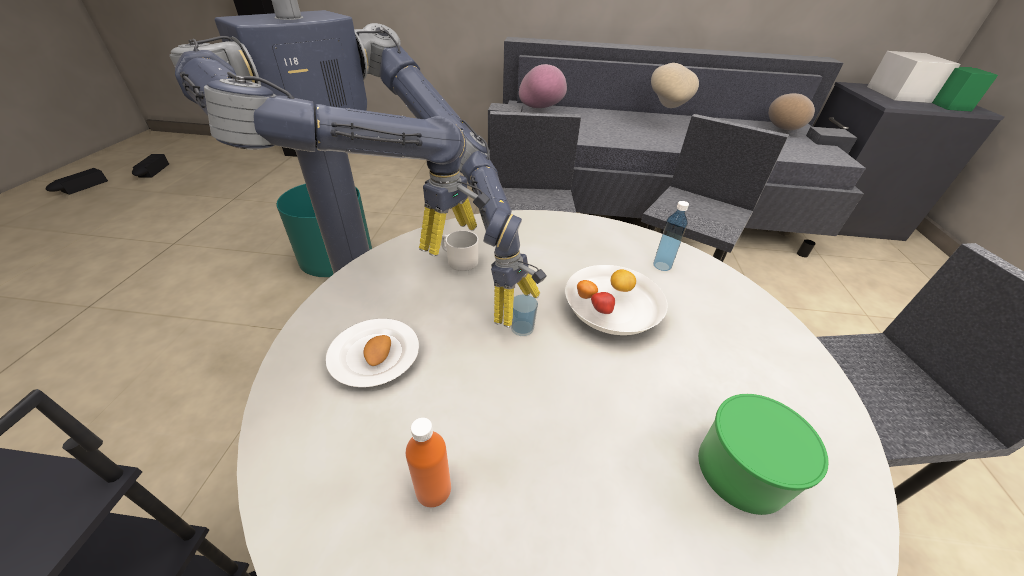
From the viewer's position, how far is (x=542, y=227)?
4.919ft

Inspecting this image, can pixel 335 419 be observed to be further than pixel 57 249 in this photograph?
No

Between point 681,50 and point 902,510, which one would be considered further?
point 681,50

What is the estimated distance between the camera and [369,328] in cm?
106.2

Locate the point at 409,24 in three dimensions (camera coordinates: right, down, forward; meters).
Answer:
(-0.802, -2.061, 3.203)

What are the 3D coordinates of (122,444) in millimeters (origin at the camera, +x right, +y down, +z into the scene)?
(-1511, 607, 1589)

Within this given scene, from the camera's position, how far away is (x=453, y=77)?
3.412m

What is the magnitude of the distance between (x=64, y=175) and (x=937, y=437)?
17.654 feet

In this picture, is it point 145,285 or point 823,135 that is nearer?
point 145,285

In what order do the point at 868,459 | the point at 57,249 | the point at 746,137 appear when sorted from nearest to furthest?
the point at 868,459
the point at 746,137
the point at 57,249

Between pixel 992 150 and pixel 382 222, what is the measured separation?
159.37 inches

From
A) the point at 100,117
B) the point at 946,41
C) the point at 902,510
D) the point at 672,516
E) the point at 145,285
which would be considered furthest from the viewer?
the point at 100,117

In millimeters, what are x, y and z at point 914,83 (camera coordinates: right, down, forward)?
(2463, -1251, 2507)

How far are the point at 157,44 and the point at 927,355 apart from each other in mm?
5458

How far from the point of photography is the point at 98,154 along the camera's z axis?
3.563 m

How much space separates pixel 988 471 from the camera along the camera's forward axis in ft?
5.364

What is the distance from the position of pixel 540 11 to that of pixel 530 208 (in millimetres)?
1875

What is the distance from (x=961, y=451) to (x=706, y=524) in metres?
1.025

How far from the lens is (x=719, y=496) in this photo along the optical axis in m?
0.782

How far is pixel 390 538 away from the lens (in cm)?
70.7

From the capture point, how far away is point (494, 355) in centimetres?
102.8

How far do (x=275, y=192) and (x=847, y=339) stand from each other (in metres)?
3.597

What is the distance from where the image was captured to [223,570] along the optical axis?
1107 millimetres
